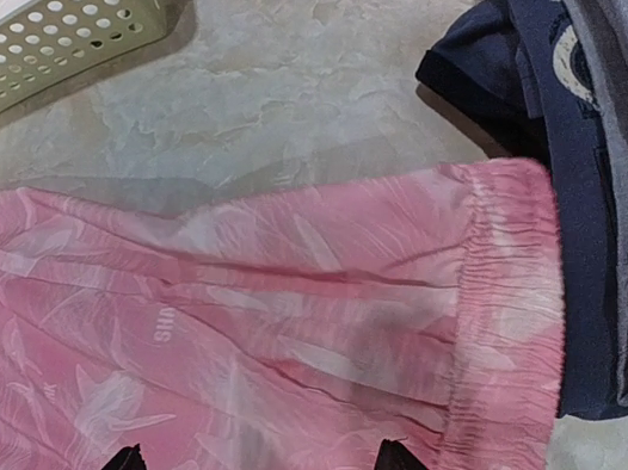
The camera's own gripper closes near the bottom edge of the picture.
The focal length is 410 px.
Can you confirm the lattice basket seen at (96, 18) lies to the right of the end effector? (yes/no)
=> No
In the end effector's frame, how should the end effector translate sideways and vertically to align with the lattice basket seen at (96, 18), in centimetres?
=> Move 9.7 centimetres to the left and 13.3 centimetres up.
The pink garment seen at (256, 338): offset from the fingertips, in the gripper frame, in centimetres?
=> In the end effector's frame, the offset from the fingertips to the pink garment seen at (256, 338) is 0.1 centimetres to the left, 3.0 centimetres down and 9.9 centimetres forward.
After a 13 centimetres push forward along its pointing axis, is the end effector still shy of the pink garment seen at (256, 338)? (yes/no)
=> No
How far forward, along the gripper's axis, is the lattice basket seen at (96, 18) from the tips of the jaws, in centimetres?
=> I'd say 18.4 centimetres.
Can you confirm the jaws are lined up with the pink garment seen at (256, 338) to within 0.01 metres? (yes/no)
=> No
